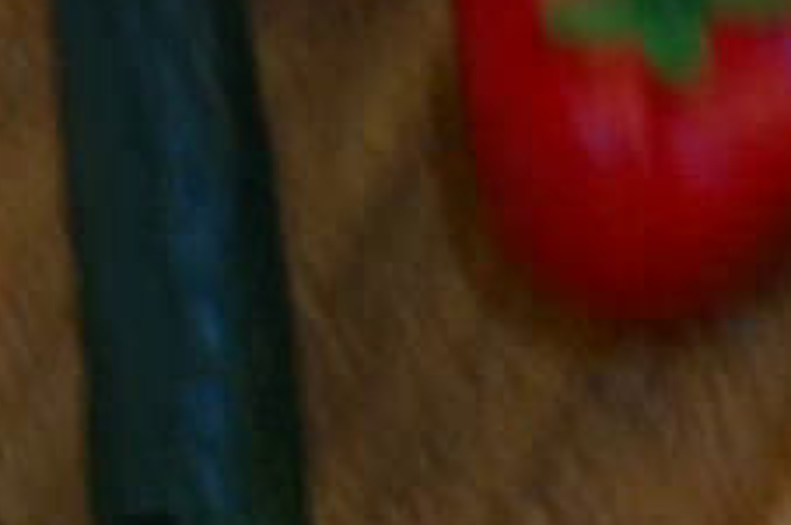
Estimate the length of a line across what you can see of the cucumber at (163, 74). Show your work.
Real size ≈ 3.4 cm
Edges: (61, 87), (253, 64)
Apparent size = sqrt((253 - 61)^2 + (87 - 64)^2) = 193 px
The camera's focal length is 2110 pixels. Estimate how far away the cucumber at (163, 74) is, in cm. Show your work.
Distance from the camera = focal length * real size / apparent size = 2110 * 3.4 / 193 = 37.2 cm
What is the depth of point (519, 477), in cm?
38.8
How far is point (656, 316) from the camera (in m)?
0.369
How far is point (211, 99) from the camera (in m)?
0.372
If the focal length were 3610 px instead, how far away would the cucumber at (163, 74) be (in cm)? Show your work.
Distance from the camera = focal length * real size / apparent size = 3610 * 3.4 / 193 = 63.6 cm
